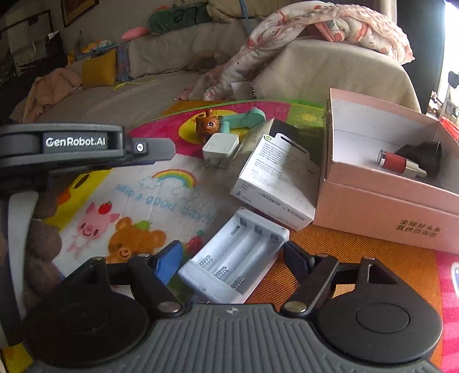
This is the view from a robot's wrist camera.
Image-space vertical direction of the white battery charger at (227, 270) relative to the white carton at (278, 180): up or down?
down

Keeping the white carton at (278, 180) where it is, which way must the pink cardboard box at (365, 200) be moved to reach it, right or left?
left

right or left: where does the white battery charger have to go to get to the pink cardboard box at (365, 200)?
right

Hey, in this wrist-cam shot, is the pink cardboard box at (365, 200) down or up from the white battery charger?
up

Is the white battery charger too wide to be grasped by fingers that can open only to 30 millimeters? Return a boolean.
True

